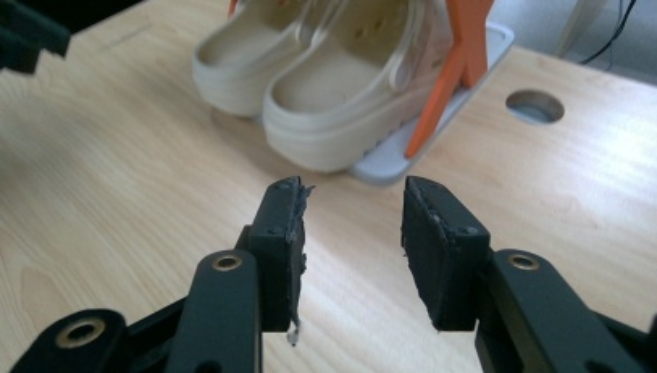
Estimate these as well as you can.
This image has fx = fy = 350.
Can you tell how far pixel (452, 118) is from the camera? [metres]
0.32 meters
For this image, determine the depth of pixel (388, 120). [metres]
0.28 meters
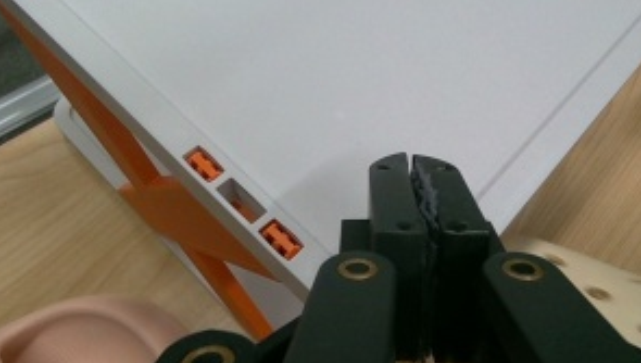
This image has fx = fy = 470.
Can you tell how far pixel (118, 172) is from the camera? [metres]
0.29 meters
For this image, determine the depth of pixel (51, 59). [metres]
0.16 meters
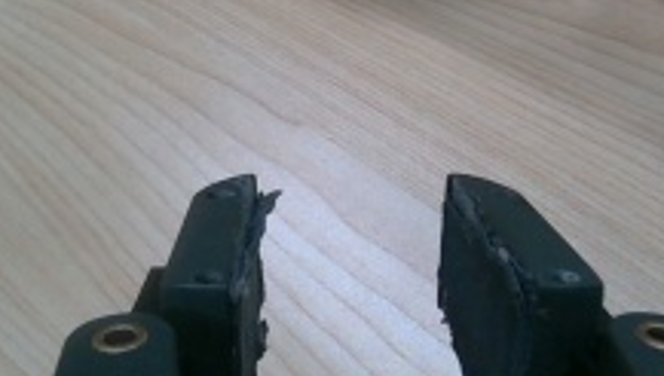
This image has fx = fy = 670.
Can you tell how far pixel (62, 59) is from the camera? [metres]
0.26 meters
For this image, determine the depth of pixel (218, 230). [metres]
0.09 meters
